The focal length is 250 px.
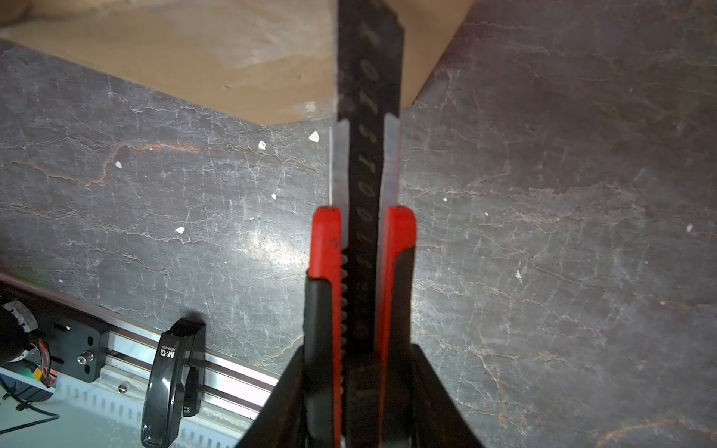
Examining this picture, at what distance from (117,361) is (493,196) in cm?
43.0

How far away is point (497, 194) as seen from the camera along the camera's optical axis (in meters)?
0.219

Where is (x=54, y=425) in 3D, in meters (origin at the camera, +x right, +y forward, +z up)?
(-0.367, 0.308, -0.238)

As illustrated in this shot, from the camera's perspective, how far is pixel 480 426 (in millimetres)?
264

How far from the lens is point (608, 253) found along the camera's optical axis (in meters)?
0.221

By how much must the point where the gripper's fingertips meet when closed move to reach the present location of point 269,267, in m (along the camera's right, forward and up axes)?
(-0.082, 0.154, 0.005)

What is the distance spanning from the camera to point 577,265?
0.225 m

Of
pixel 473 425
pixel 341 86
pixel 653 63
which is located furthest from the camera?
pixel 473 425

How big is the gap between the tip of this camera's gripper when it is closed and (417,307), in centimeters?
16.5

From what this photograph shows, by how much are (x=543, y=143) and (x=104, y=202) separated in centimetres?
40.8

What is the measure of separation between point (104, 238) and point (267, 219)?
175 millimetres

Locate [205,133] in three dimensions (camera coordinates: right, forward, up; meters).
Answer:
(-0.134, 0.228, 0.072)

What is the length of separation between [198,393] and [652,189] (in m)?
0.467

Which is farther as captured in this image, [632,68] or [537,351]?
[537,351]

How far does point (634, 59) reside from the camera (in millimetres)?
192

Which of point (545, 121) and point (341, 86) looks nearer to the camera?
point (341, 86)

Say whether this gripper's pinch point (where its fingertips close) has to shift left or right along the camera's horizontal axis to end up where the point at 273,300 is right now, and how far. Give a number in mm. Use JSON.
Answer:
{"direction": "left", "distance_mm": 81}

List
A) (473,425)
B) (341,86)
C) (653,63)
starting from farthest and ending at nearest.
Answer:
1. (473,425)
2. (653,63)
3. (341,86)

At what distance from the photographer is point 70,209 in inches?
9.98

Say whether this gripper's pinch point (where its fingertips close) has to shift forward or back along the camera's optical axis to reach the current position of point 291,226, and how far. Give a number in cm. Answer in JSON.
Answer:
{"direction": "forward", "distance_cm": 14.4}

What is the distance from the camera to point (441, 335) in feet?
0.813

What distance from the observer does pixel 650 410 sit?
24.6cm

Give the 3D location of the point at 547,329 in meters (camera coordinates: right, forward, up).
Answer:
(0.183, 0.238, -0.099)

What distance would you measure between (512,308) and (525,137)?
14.5 cm

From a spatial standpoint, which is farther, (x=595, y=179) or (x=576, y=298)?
(x=576, y=298)

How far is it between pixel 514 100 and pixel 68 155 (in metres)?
0.408

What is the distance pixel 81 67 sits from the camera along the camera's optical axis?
226 mm
